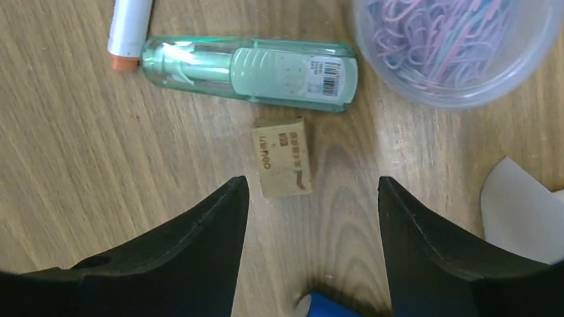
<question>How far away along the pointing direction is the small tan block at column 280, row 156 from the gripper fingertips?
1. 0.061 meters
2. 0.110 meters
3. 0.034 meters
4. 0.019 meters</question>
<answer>4</answer>
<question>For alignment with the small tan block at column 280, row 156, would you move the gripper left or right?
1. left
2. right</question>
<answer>1</answer>
